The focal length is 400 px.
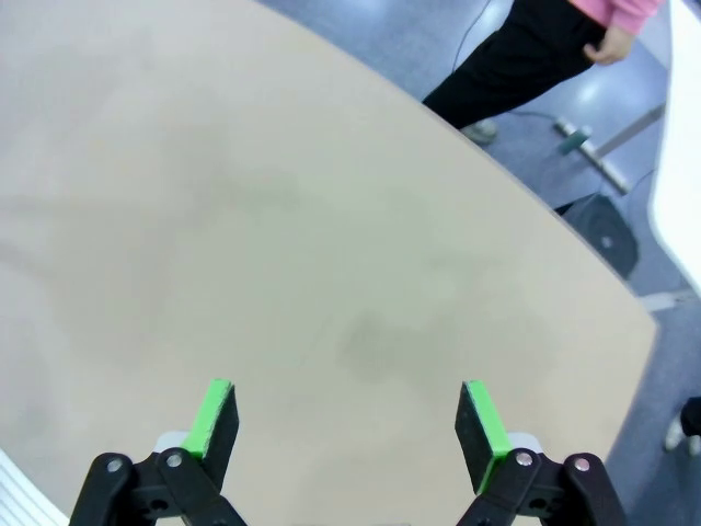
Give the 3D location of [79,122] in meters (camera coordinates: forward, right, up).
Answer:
(0.358, -0.314, 0.171)

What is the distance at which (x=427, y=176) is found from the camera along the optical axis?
41.3 cm

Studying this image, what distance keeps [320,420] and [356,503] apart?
0.09 meters

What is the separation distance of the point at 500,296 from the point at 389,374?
0.14 meters

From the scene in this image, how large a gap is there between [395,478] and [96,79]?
21.94 inches

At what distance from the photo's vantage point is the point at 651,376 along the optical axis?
4.612 ft

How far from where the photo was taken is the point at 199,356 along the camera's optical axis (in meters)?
0.34

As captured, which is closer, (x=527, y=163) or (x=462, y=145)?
(x=462, y=145)

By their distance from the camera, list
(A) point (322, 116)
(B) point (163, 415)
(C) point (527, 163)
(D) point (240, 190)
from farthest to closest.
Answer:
1. (C) point (527, 163)
2. (A) point (322, 116)
3. (D) point (240, 190)
4. (B) point (163, 415)

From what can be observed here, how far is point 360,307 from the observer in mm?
373

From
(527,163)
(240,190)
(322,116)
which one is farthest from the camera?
(527,163)

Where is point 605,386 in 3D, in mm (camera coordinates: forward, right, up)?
(403, 310, -141)

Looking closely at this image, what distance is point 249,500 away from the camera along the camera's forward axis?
1.046 feet

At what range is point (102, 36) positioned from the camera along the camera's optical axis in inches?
15.08

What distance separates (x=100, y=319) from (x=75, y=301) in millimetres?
35

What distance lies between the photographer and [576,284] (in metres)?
0.42

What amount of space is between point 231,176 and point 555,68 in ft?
2.68

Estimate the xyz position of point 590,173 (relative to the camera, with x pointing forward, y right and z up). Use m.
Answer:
(1.581, 1.114, 0.455)

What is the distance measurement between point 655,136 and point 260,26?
7.866ft

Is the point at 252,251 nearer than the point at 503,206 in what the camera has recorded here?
Yes

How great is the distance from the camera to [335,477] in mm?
337

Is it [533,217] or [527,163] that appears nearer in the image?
[533,217]

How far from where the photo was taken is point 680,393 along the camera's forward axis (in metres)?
1.42
